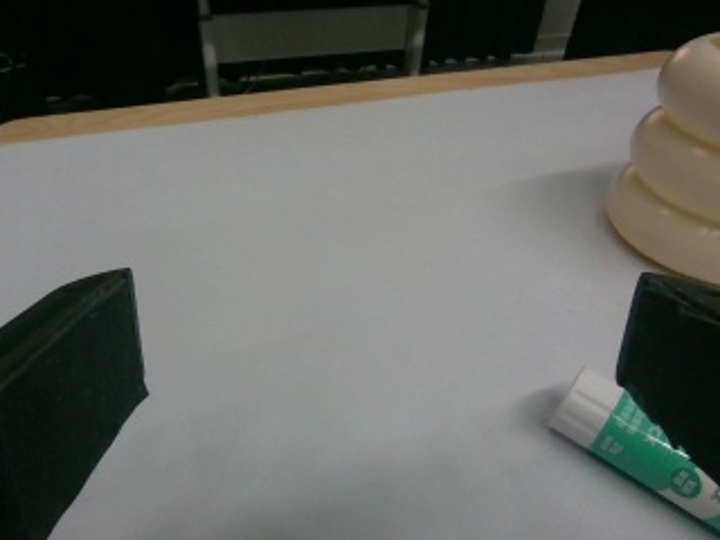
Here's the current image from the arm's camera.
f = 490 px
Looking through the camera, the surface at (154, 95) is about 157 cm away.
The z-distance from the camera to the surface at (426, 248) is 26 cm.
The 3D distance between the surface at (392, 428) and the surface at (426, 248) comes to 11 cm.
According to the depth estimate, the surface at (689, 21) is 128 cm from the camera.
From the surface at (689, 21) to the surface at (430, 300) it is 147 cm.
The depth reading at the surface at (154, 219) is 27 cm.
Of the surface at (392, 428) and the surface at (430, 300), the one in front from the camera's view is the surface at (392, 428).
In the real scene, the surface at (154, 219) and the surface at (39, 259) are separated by 6 cm, point to point.
